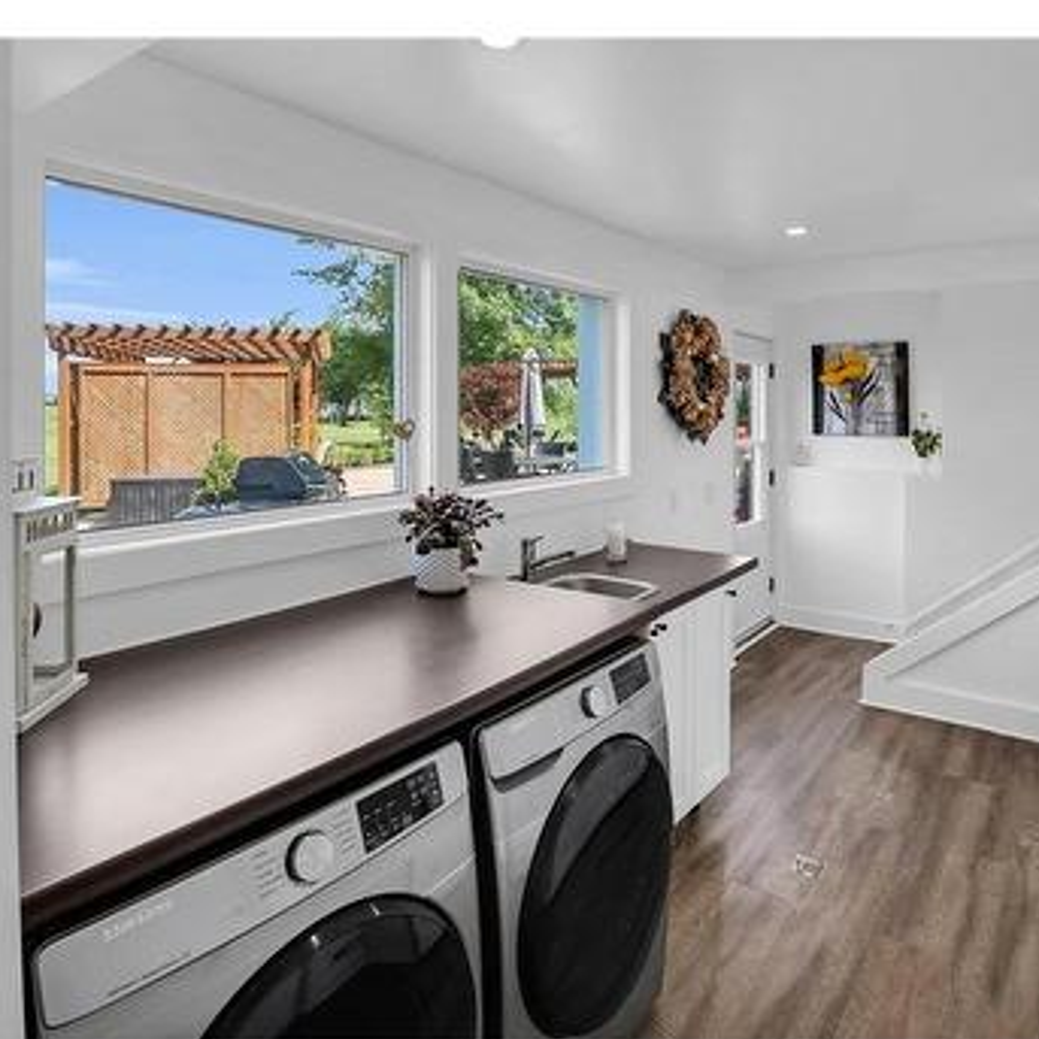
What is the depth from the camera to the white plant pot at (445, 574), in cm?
229.7
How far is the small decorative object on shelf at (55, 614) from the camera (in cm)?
130.4
